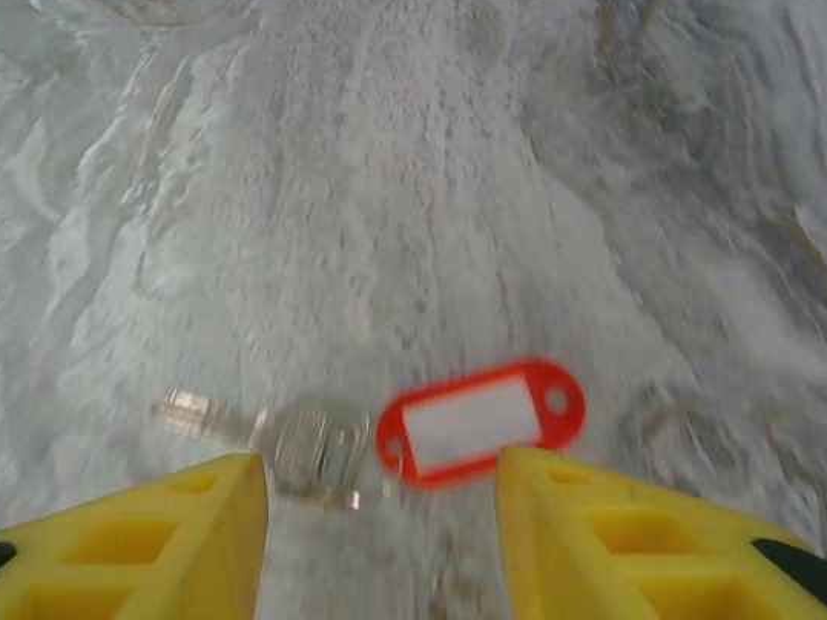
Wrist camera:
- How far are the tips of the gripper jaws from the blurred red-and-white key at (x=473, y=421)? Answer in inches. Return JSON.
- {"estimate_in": 2.0}
